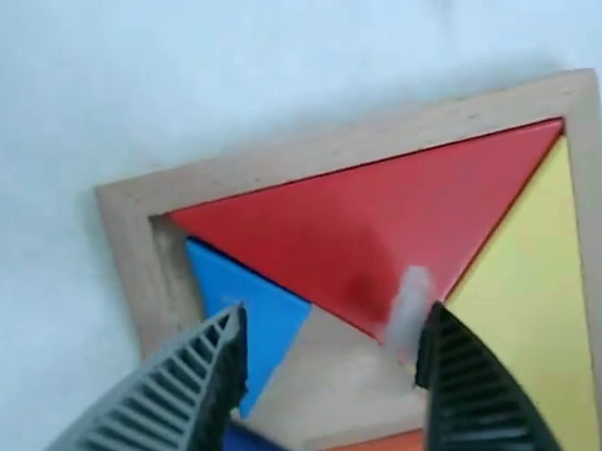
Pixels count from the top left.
Input: the depth at the yellow triangle at (539, 288) in mm?
Output: 146mm.
Input: The tray at (131, 265) is how far from the camera in mm?
Output: 133mm.
Input: Give the depth of the point at (378, 226) relative to the camera. (in mm)
Output: 137mm.
Input: Between the surface at (87, 438) and the surface at (574, 367), which is at greater depth?
Output: The surface at (574, 367).
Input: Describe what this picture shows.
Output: A gripper with dark ridged fingers is held over a wooden tray of colourful flat puzzle pieces, including red, blue and yellow ones, on a pale surface.
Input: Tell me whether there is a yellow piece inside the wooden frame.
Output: Yes, there is.
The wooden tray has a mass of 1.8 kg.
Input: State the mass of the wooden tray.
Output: The wooden tray has a mass of 1.8 kg.
